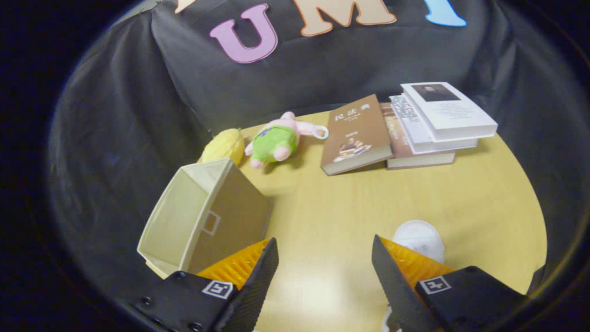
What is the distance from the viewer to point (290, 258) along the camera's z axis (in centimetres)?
33.6

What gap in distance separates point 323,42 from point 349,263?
803 mm

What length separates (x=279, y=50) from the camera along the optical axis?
65.0 centimetres

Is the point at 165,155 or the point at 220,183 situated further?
the point at 165,155

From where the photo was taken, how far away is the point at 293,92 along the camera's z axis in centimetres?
79.2

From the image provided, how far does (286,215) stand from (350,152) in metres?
0.218

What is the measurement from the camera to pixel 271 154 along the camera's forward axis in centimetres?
49.2

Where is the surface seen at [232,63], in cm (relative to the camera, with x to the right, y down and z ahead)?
(-32.0, -54.9, 72.6)

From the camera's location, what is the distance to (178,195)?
15.97 inches

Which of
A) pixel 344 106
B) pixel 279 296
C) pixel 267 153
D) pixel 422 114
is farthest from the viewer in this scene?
pixel 344 106

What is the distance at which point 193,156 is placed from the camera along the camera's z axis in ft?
3.181

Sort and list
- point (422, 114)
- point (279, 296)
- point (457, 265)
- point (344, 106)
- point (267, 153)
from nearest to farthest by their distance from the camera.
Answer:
point (457, 265) → point (279, 296) → point (422, 114) → point (267, 153) → point (344, 106)

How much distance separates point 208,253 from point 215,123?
2.996ft

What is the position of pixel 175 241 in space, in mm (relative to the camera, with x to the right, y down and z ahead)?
(-301, 200, 350)

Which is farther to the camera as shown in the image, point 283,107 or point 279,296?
point 283,107

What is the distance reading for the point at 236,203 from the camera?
1.101ft

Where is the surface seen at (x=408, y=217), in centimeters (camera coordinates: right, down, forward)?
(21.0, 11.2, 29.3)

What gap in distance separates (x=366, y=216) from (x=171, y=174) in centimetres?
92.1

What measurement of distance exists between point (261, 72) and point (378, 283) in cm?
92.2

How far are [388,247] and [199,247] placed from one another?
0.851ft

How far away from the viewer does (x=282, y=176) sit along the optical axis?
1.683ft

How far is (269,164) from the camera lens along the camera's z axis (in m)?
0.574
